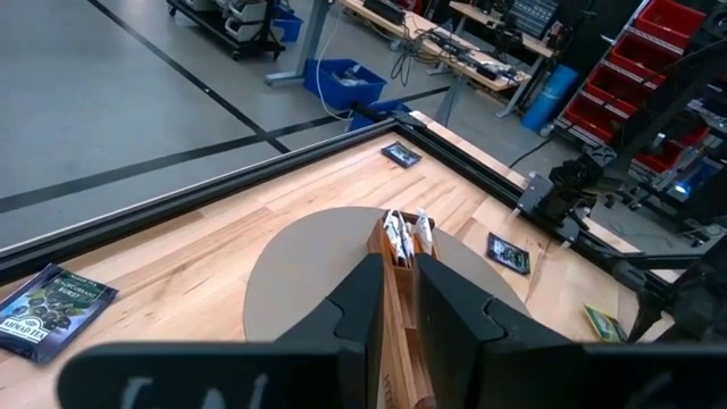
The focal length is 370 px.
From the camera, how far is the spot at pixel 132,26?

8.7 feet.

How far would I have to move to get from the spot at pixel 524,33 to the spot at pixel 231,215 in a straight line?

13.1 feet.

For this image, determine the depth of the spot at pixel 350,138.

2.3 feet.

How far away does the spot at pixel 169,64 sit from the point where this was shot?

8.0 feet.

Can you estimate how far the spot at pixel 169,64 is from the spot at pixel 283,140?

3.3 feet.

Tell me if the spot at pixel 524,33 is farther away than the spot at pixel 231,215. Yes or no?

Yes.

